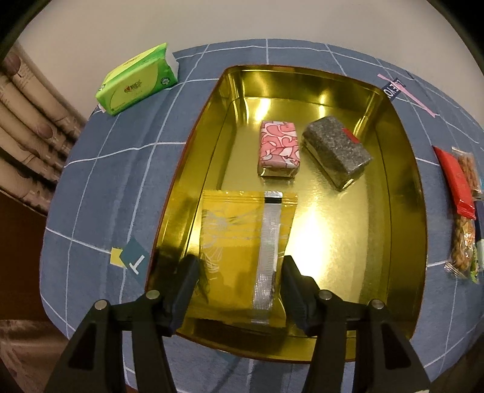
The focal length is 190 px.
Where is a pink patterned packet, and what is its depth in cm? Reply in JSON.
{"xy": [280, 148], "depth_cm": 13.8}
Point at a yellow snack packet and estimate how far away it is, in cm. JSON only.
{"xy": [236, 242], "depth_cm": 12.0}
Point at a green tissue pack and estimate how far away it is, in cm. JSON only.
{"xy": [136, 80], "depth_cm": 20.0}
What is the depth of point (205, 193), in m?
0.139
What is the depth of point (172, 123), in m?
0.198
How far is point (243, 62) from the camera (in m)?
0.232
